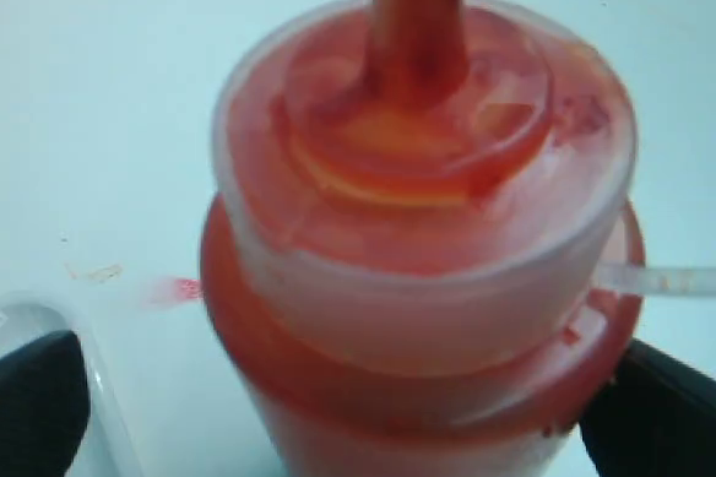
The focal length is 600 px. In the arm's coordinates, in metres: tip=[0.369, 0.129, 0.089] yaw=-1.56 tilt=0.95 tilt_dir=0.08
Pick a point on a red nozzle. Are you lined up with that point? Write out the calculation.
Red nozzle: at (418, 28)
Going straight down, the gripper lands at: (331, 406)
Offset right in the picture ≈ 0.013 m
Offset up in the picture ≈ 0.019 m
Picture right, in the arm's axes = (cos(yaw), sin(yaw)) = (cos(-1.56), sin(-1.56)) = (0.011, -1.000)
Picture up, in the arm's axes = (-sin(yaw), cos(yaw)) = (1.000, 0.011)
Move = offset right · picture right + offset up · picture up = 0.013 · (0.011, -1.000) + 0.019 · (1.000, 0.011) = (0.019, -0.013) m
Goal = tip + move = (0.369, 0.129) + (0.019, -0.013) = (0.388, 0.116) m
Length of the move = √(0.019² + (-0.013)²) = 0.023 m
Lined up (within 0.02 m)? 0.023 ≥ 0.02, so no
